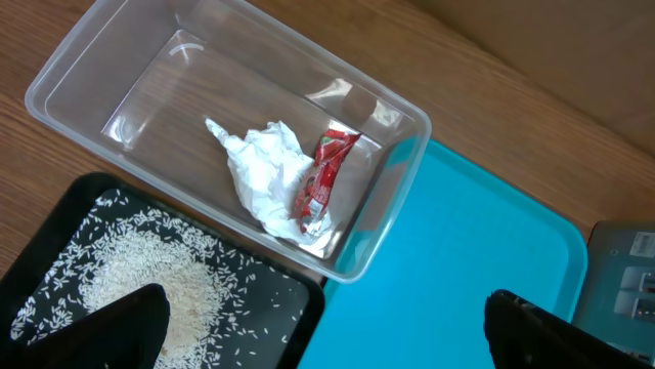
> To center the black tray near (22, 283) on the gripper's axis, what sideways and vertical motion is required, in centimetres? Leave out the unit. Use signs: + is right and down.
[-29.4, +15.0]
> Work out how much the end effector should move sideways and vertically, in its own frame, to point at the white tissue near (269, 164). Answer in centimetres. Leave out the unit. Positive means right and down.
[-6.2, +6.0]
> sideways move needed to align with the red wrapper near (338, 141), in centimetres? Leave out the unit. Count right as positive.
+1.0
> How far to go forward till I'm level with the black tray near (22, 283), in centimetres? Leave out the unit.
17.0
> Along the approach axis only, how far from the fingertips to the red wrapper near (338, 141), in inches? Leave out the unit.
11.9
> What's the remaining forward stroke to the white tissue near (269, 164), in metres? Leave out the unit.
0.249
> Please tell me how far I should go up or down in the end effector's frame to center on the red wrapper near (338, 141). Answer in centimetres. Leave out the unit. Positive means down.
+5.4
